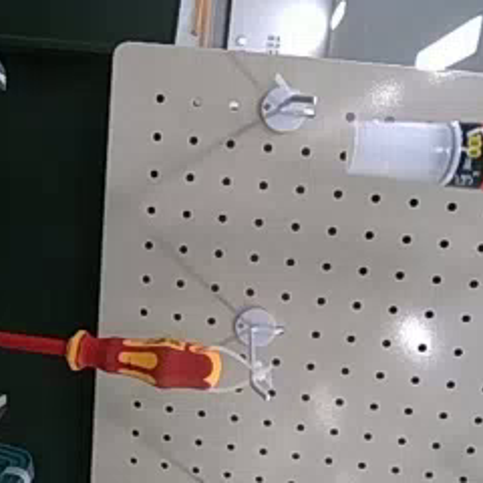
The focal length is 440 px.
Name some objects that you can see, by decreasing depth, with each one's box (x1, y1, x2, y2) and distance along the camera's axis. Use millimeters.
metal pegboard hook: [235, 308, 284, 400]; 359 mm
metal pegboard hook: [260, 74, 318, 133]; 325 mm

